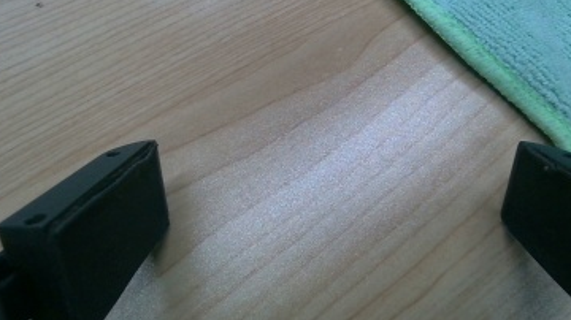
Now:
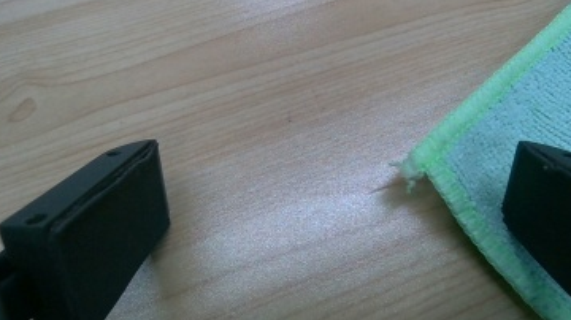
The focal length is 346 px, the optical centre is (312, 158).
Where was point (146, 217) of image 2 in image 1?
on the gripper
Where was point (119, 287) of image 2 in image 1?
on the gripper
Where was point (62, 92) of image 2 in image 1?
out of view
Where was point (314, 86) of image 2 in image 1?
out of view
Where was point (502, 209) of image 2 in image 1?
on the gripper
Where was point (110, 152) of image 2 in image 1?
on the gripper
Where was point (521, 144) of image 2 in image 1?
on the gripper
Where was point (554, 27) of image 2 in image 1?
out of view
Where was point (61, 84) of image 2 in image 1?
out of view
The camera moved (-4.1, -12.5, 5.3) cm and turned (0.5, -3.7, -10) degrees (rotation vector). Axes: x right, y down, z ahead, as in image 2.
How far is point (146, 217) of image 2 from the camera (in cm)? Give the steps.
Match in image 1: it moves with the camera, so can't triangulate
Depth ≈ 7.5 cm
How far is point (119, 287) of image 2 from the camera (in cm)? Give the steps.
Match in image 1: it moves with the camera, so can't triangulate
Depth ≈ 6.7 cm
